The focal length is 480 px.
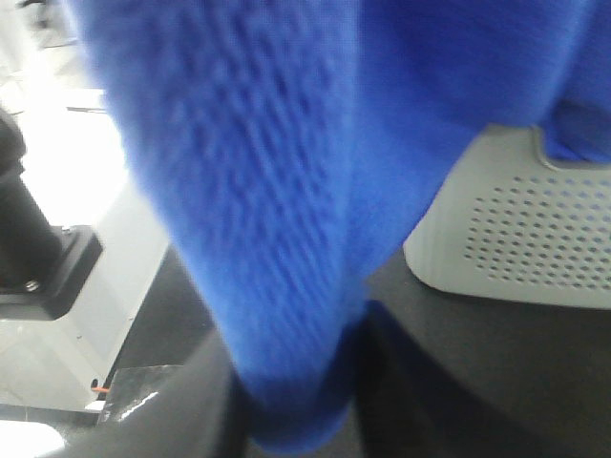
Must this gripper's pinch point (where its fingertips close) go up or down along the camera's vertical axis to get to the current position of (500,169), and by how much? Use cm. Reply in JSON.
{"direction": "up", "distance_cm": 5.9}

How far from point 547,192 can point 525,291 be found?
10.8cm

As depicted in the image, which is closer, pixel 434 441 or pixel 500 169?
pixel 434 441

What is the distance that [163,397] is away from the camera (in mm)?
75

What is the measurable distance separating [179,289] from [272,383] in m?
0.38

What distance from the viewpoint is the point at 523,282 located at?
1.247 feet

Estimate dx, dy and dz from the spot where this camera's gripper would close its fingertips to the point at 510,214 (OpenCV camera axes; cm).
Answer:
(14.1, -3.0, 21.1)

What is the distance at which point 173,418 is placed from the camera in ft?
0.23

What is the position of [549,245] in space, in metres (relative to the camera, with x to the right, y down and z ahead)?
(0.176, 0.024, 0.348)

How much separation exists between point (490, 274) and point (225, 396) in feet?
1.13

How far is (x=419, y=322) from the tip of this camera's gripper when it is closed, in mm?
295

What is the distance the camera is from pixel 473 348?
37.3cm

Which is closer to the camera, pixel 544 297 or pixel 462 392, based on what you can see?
pixel 462 392

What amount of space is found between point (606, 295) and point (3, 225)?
48.6 cm

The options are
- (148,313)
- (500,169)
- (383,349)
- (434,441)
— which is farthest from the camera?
(148,313)

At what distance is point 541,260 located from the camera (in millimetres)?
358

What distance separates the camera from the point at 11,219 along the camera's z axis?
0.41 metres

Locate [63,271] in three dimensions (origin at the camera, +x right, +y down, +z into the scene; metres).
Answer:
(-0.225, 0.055, 0.447)

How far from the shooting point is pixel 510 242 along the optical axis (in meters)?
0.35

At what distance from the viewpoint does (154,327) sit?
1.378ft

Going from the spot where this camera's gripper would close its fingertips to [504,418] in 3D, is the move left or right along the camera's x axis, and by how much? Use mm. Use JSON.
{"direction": "right", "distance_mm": 29}

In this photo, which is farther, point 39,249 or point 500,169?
point 39,249

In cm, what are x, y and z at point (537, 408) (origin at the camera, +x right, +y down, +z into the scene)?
(16.0, 13.6, 33.5)

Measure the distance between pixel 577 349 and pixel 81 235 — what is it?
0.46 meters

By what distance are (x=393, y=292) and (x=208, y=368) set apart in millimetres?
347

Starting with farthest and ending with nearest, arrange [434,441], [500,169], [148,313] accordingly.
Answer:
[148,313] > [500,169] > [434,441]

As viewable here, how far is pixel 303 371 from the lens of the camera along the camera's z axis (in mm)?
88
